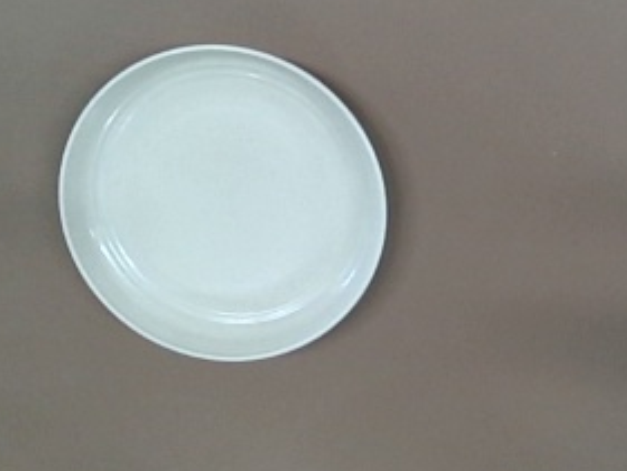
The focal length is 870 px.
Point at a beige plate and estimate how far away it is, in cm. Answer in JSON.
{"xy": [219, 204], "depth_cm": 53.9}
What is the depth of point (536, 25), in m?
0.507
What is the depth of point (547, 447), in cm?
58.2
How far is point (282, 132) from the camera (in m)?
0.524
